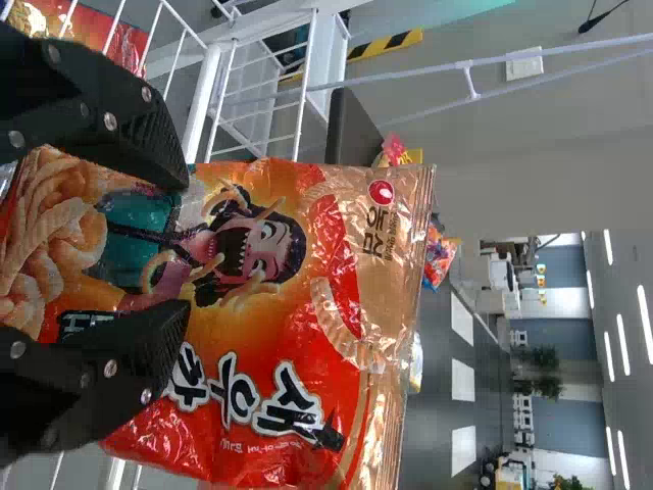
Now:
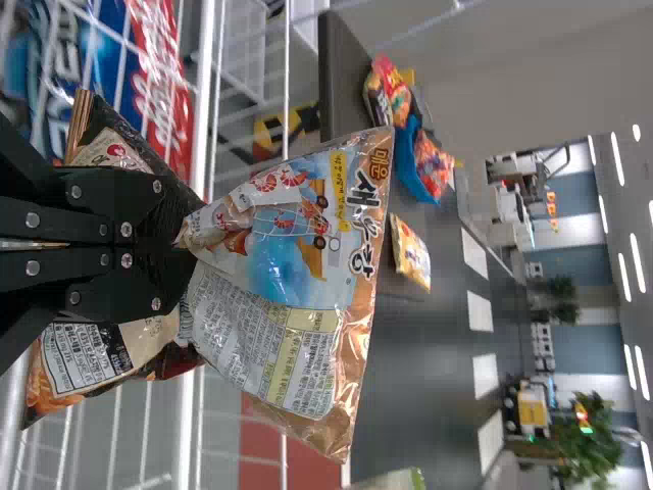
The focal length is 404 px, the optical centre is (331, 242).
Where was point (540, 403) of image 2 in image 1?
[518, 485]
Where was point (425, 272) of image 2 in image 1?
[418, 369]
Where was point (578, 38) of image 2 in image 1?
[591, 142]
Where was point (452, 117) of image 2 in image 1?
[456, 199]
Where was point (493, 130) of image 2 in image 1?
[496, 215]
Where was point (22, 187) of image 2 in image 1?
on the gripper
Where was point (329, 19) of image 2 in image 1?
[342, 100]
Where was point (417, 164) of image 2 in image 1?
hidden
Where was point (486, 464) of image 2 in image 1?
out of view
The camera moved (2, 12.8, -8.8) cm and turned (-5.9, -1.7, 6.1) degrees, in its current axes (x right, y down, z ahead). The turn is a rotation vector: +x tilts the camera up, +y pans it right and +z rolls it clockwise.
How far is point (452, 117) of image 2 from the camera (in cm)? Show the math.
Same point in image 1: (456, 199)
Lens distortion: small
With the camera's turn undone = (456, 199) rotated by (5.9, 1.7, -6.1) degrees = (464, 142)
Parallax in y = 142 - 117 = 25 px
Pixels from centre = 142 - 242 = -100 px
Depth = (focal length * move down - pixels from centre * move ahead) / parallax = (404 * 12.8 - (-100) * (-8.8)) / 25 = (5171.2 - 880) / 25 = 4291.2 / 25 = 171.6 cm
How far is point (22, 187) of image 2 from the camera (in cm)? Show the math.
Same point in image 1: it moves with the camera, so can't triangulate
Estimated depth ~ 10.4 cm
